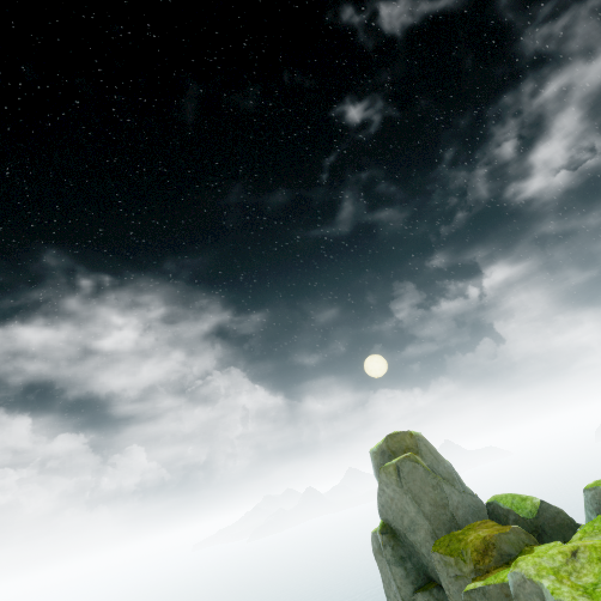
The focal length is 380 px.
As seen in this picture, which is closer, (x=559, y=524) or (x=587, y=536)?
(x=587, y=536)

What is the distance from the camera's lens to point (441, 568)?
11098 mm

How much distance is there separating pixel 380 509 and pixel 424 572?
7.40 feet

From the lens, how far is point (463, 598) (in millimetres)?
9435

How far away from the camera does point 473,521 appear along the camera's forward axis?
13.3m

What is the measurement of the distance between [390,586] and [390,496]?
319cm

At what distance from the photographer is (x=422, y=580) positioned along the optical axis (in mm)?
12794

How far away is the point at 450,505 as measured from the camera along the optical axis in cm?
1301

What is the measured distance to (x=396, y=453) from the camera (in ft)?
49.4

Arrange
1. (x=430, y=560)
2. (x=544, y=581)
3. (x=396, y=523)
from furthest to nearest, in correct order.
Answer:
(x=396, y=523)
(x=430, y=560)
(x=544, y=581)

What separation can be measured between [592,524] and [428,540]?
473 centimetres

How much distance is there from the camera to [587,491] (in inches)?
419

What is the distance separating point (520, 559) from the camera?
8.32 meters

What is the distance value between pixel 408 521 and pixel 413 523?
7.4 inches

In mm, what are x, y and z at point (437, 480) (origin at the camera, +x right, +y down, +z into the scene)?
(4801, 6404, 13473)

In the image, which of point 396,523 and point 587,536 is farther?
point 396,523

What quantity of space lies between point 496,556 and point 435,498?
9.79ft

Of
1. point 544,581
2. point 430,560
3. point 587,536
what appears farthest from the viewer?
point 430,560

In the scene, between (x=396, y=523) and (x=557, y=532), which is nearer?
(x=557, y=532)

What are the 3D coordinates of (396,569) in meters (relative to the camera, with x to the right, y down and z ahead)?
(3.33, 9.32, 13.15)

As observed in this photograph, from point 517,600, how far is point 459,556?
274 centimetres

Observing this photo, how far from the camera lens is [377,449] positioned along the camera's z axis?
15.7 metres

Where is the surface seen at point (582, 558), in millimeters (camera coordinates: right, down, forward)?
(5743, 5320, 7971)
